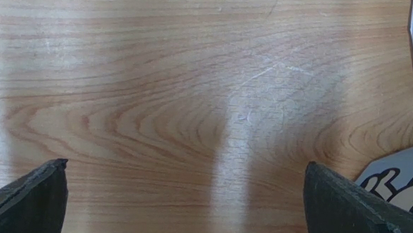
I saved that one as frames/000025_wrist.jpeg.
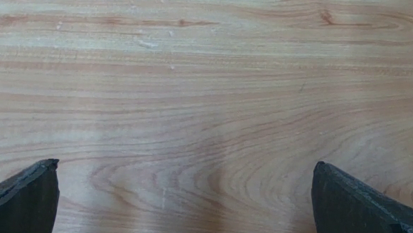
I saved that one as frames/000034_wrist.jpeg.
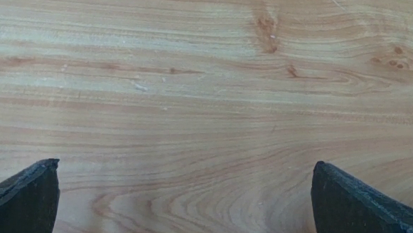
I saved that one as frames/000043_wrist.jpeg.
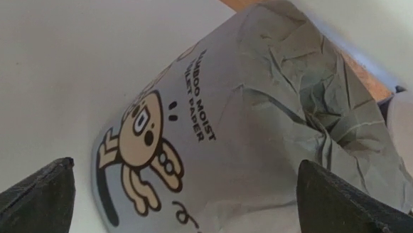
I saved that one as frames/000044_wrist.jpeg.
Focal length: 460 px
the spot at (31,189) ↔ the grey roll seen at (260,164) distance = 0.08 meters
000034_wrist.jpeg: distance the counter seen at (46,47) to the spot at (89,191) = 0.08 meters
